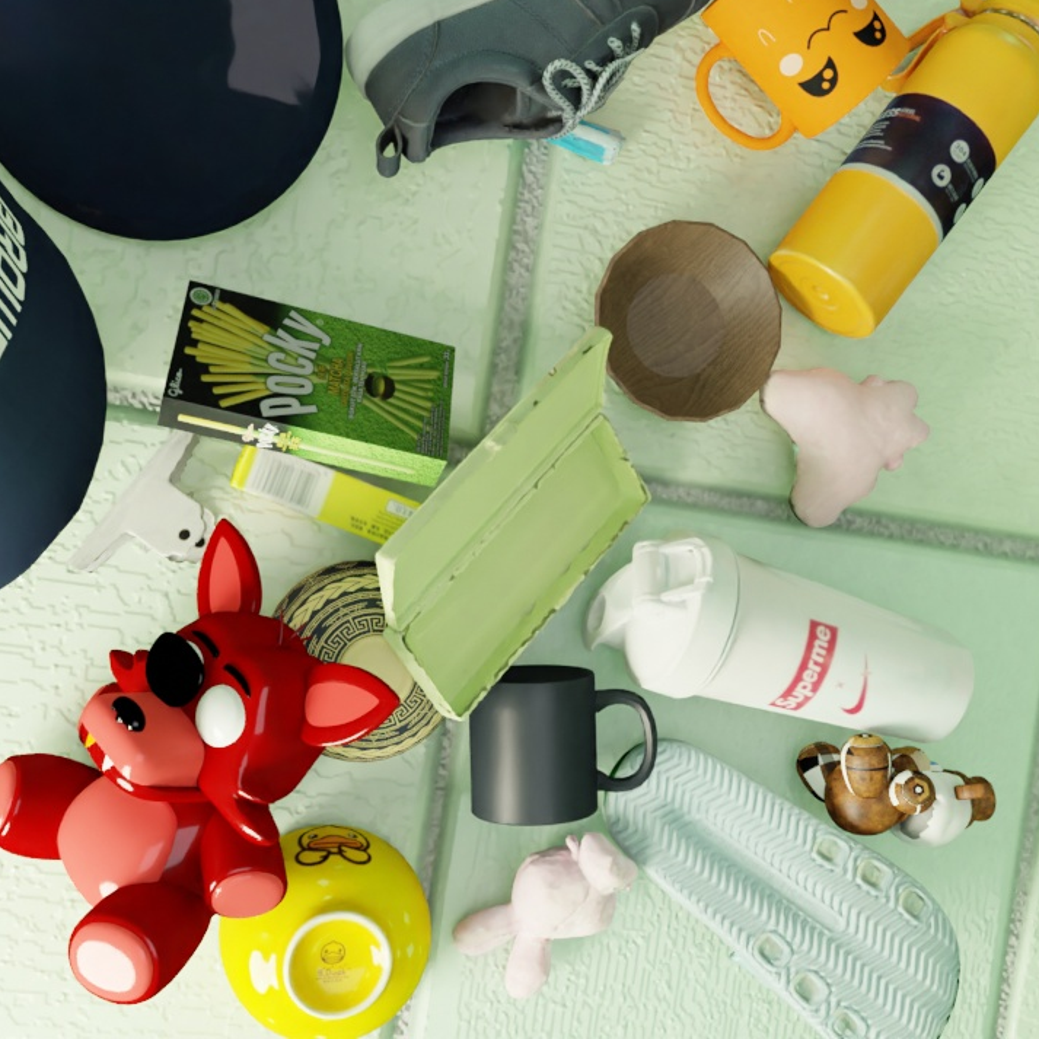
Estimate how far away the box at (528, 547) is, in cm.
71.0
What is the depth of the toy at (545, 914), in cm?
76.8
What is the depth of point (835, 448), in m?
0.776
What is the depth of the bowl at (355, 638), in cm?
72.8
